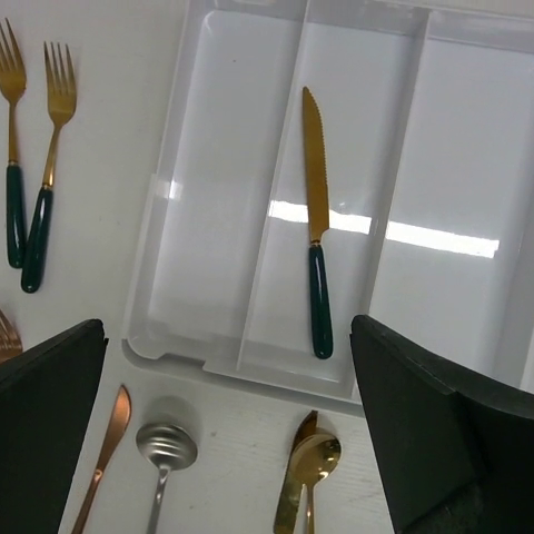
I want to add a text label beside the green handle at <323, 344> on its side facing the gripper. Should it go to the left or right of the green handle at <323, 344>?
left
From the camera's view, which side of the gold fork at <60, 77> should you push, right or left, to slide it toward the green handle at <323, 344>?
left
To get the gold fork at <60, 77> out of the picture by the shortest sideways route, do I slide it right or left?
left
